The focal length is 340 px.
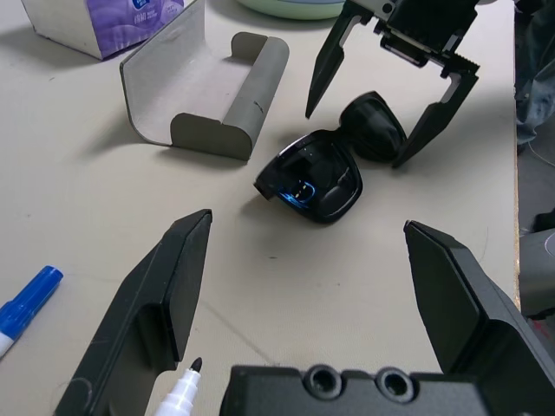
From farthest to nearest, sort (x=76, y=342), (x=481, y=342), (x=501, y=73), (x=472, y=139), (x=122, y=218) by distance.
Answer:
(x=501, y=73) > (x=472, y=139) > (x=122, y=218) > (x=76, y=342) > (x=481, y=342)

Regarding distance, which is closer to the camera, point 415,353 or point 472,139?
point 415,353

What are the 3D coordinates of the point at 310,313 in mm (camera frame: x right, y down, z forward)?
(17, 55, 182)

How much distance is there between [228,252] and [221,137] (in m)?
0.087

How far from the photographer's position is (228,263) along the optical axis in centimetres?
19.7

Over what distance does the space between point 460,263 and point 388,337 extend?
0.328 ft

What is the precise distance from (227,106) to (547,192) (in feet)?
5.428

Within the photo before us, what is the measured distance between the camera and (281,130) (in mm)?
284

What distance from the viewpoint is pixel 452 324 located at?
3.53 inches

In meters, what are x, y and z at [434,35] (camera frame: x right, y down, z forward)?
(0.103, -0.115, 0.223)

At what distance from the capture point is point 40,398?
143 millimetres

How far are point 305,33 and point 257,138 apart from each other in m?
0.233

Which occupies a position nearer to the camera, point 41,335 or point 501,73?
point 41,335

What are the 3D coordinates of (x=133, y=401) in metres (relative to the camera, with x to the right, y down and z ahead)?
(-0.031, 0.042, 0.074)

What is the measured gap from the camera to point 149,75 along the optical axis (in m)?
0.255

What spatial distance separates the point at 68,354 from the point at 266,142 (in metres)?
0.188

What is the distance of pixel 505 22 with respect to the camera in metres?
0.516

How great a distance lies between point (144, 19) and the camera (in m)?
0.341

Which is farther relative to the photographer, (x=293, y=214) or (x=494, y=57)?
(x=494, y=57)

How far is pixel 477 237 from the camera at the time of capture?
0.751 ft

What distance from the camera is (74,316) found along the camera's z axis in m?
0.167

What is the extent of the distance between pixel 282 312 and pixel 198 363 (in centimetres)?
4.8

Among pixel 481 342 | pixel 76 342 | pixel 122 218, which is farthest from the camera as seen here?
pixel 122 218
